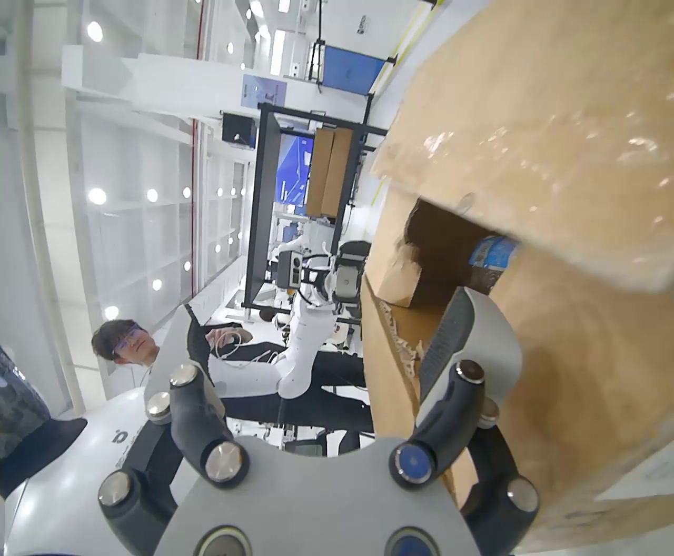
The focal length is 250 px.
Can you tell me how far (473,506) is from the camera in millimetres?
65

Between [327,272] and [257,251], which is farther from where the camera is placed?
[257,251]

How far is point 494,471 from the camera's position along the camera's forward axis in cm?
6.8

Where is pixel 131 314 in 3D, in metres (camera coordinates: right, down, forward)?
(-3.437, 0.667, 4.365)

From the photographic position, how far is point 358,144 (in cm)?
87.8

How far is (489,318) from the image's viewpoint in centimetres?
8.4

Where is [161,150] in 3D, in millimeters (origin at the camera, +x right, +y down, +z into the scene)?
(-3091, -2276, 4555)

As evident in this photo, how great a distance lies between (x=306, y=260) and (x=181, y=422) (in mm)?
430

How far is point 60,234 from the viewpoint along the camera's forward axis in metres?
3.156

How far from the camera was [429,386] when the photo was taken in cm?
8.3

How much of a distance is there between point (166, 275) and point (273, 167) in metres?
5.101

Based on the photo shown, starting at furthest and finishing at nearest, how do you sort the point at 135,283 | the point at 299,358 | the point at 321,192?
the point at 135,283 → the point at 321,192 → the point at 299,358

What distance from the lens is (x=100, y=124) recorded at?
3.447 metres

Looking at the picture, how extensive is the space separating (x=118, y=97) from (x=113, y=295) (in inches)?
115.00

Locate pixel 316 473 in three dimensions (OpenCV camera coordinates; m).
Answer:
(-0.004, 0.046, 0.060)

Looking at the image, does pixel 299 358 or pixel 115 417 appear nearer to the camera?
pixel 115 417

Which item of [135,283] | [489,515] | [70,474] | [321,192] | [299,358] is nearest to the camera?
[489,515]

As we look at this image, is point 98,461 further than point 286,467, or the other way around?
point 98,461

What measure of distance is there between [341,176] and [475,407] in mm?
933

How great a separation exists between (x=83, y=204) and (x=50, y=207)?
1.210 ft

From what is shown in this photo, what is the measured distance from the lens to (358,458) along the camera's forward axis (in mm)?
62

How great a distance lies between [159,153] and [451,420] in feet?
19.421

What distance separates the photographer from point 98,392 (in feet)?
11.883
